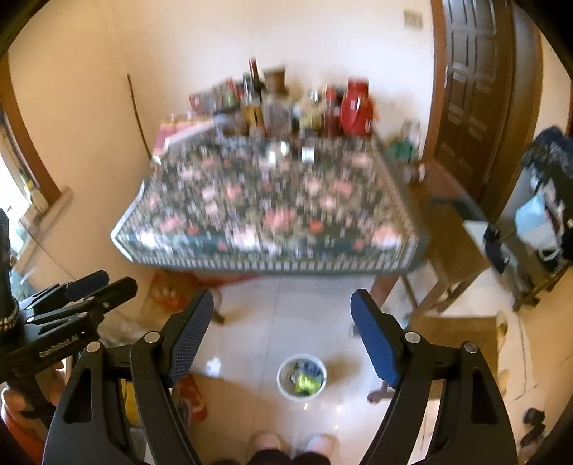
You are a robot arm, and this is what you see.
Of the surface at (140, 279) and the surface at (300, 415), nearest the camera position is the surface at (300, 415).
Measured point to point, the surface at (366, 132) and the yellow-green wrapper at (305, 383) are 906 mm apart.
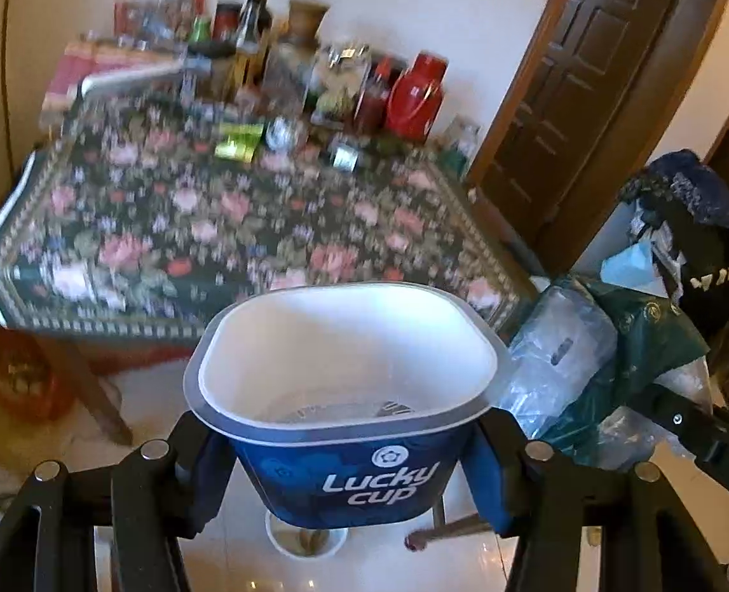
Of the blue cup at (347, 393) and the surface at (159, 317), nearest the camera position is the blue cup at (347, 393).
Measured point to point, the blue cup at (347, 393) and the floral table at (220, 241) are 383 mm apart.
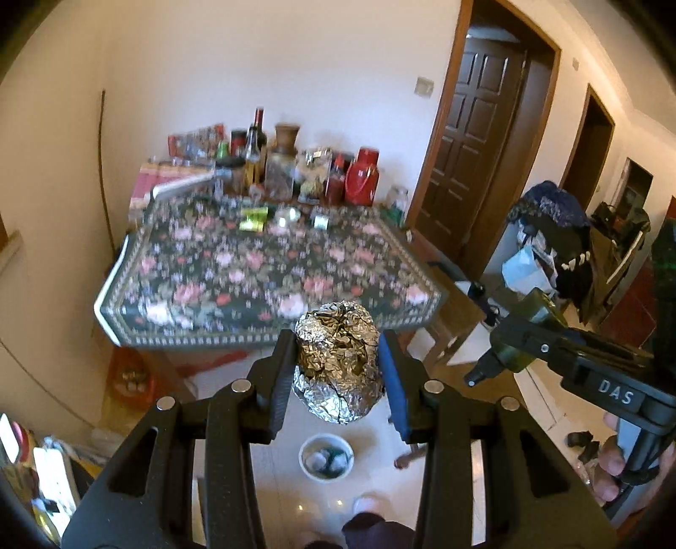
Of the crumpled foil ball at (336, 359) and the tabletop at (270, 270), nearest the camera position is the crumpled foil ball.
Measured point to point, the surface at (495, 298) and the crumpled foil ball at (336, 359) are 1998 mm apart.
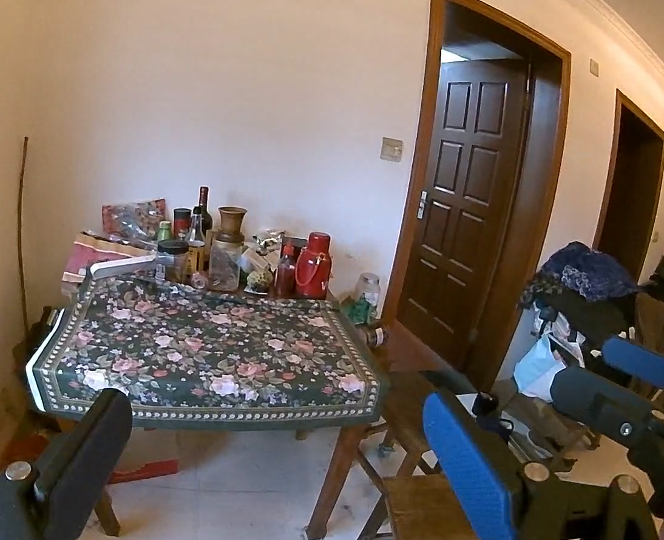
Of the low brown wooden stool at (423, 517) and the surface at (559, 321), nearest the camera position is the low brown wooden stool at (423, 517).
Measured point to point, the red plastic thermos jug at (314, 265) and the low brown wooden stool at (423, 517) are 762 mm apart.
